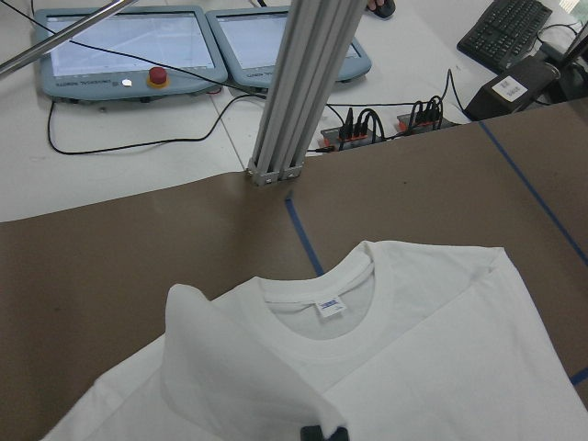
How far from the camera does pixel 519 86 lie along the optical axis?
2.718 feet

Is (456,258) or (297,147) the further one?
(456,258)

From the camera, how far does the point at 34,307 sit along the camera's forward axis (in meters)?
0.41

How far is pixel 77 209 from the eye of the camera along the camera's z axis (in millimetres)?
467

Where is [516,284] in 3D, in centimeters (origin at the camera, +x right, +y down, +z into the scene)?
(30.1, 8.3, 57.7)

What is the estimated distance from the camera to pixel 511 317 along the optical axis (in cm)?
54.6

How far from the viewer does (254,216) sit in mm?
524

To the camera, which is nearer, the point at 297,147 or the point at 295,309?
the point at 295,309

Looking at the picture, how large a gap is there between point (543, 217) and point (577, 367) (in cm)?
23.3

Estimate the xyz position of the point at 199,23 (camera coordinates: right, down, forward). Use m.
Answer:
(-0.174, -0.367, 0.786)

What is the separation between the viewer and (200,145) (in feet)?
2.27

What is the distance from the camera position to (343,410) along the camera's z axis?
43.0 centimetres

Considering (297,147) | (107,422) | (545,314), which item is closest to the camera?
(107,422)

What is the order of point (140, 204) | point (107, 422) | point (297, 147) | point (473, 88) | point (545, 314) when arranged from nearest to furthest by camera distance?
point (107, 422)
point (140, 204)
point (297, 147)
point (545, 314)
point (473, 88)

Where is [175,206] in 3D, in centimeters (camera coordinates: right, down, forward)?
(-13.9, -2.0, 50.2)

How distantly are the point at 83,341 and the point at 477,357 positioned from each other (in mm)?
428

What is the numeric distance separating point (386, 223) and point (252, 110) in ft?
1.11

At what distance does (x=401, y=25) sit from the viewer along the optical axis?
0.95m

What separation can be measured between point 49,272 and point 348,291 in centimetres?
32.0

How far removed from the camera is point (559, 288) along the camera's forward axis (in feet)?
1.95

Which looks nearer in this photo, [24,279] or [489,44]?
[24,279]

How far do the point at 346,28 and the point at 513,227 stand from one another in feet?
1.35

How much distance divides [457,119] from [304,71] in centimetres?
49.9
